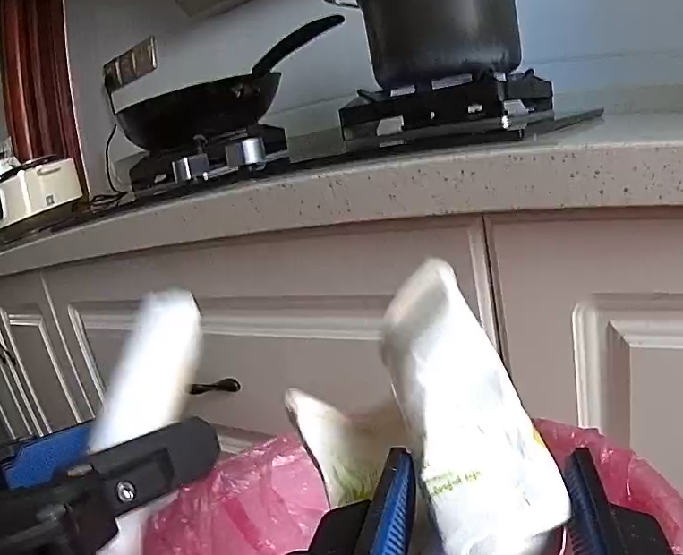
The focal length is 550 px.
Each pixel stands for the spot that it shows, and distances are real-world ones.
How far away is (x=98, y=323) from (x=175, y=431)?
2.233 feet

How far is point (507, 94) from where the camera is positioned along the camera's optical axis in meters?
0.55

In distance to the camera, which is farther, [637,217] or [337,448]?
[637,217]

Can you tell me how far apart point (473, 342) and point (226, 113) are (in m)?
0.81

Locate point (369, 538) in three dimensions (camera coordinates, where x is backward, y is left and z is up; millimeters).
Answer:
(-87, -3, -44)

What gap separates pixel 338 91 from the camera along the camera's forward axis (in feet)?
3.54

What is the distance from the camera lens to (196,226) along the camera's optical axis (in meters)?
0.51

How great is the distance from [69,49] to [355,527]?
6.420ft

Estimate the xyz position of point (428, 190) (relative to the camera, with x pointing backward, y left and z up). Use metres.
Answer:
(-0.368, -0.057, 0.059)

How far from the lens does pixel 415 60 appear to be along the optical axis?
1.962ft

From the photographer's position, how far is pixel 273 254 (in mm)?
504

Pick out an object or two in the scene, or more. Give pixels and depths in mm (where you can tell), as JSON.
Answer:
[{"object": "pan", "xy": [206, 98], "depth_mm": 815}, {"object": "stone counter", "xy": [662, 170], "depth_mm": 276}, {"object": "pink liner", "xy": [668, 515]}, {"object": "pot", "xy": [448, 9], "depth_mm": 566}]

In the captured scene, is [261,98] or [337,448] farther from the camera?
[261,98]

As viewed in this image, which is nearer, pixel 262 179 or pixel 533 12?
pixel 262 179

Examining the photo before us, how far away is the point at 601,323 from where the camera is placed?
36.0 centimetres

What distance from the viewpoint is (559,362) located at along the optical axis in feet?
1.26

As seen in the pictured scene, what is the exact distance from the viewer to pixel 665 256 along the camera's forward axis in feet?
1.03

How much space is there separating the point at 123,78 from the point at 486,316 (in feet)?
4.66
